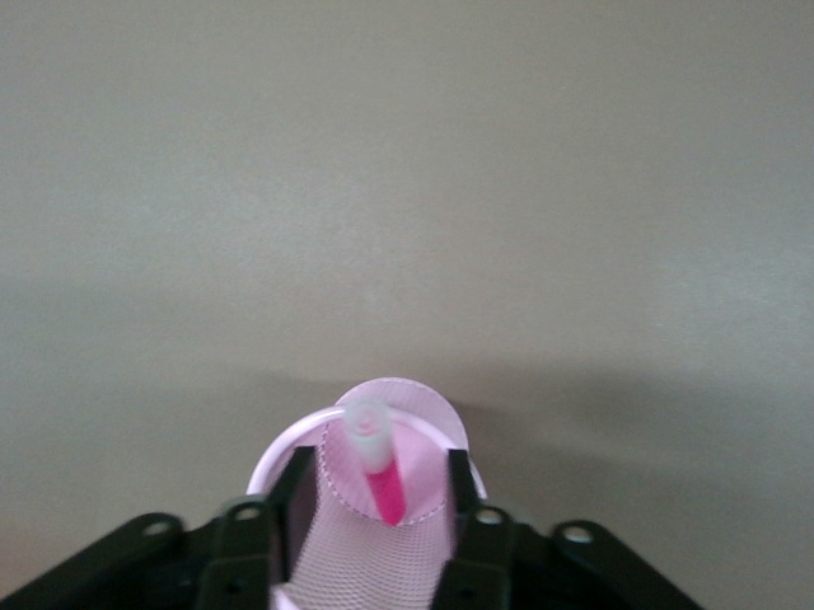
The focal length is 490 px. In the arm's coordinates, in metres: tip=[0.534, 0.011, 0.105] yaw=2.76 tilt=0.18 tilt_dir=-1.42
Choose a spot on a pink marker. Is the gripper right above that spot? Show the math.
Pink marker: pixel (384, 483)
Where the gripper would land: (392, 471)
Offset right in the picture ≈ -0.006 m
Offset up in the picture ≈ -0.009 m
Picture right, in the arm's axes = (cos(yaw), sin(yaw)) = (cos(2.76), sin(2.76)) = (-0.928, 0.372)
Picture up, in the arm's axes = (-sin(yaw), cos(yaw)) = (-0.372, -0.928)
Move = offset right · picture right + offset up · picture up = -0.006 · (-0.928, 0.372) + (-0.009) · (-0.372, -0.928) = (0.009, 0.006) m
Goal = tip + move = (0.534, 0.011) + (0.009, 0.006) = (0.543, 0.017) m
Distance to move = √(0.009² + 0.006²) = 0.011 m
Lined up (within 0.02 m)? 0.011 < 0.02, so yes
